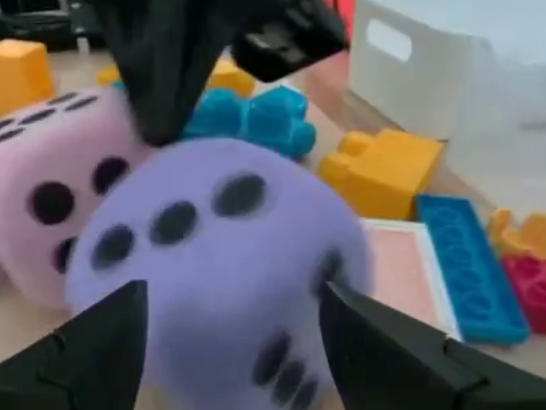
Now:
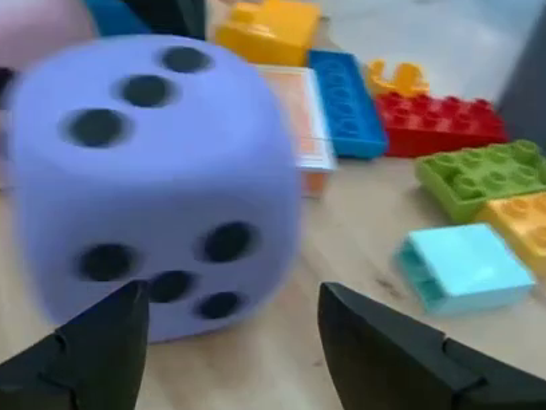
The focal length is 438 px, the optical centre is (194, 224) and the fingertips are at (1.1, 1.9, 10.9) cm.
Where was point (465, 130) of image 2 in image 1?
out of view
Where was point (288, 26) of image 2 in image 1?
[403, 166]
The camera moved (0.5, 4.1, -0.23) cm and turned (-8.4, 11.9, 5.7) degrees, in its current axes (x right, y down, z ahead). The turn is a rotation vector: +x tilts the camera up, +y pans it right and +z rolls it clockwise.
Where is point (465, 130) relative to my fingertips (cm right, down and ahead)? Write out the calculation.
Same point in image 1: out of view, so can't triangulate
Depth by eye ≈ 22.7 cm
Right of the camera ≈ 14.2 cm
Down from the camera ≈ -4.9 cm
From the fingertips = (right, down, depth) − fingertips = (14.2, -4.9, 22.7) − (1.1, 1.9, 10.9) = (13.1, -6.8, 11.8) cm
If I closed now, would that point be between the fingertips? no
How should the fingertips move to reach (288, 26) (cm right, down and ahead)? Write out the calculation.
Same point in image 1: (403, 166)
Lens distortion: small
Corrected for the turn = (403, 166) rotated by (8.4, -11.9, -5.7) degrees = (295, 90)
Parallax in y = 90 − 26 = 64 px
Pixels from centre = 90 − 224 = -134 px
Depth = (focal length × move down − pixels from centre × move ahead) / parallax = (438 × 4.1 − (-134) × (-0.23)) / 64 = (1795.8 − 30.82) / 64 = 1764.98 / 64 = 27.6 cm
Right of the camera = (x − centre x) × depth / focal length = (288 − 194) × 27.6 / 438 = 5.9 cm
Down from the camera = (y − centre y) × depth / focal length = (26 − 224) × 27.6 / 438 = -12.5 cm
From the fingertips = (right, down, depth) − fingertips = (5.9, -12.5, 27.6) − (1.1, 1.9, 10.9) = (4.8, -14.4, 16.7) cm
If I closed now, would that point be between the fingertips? no
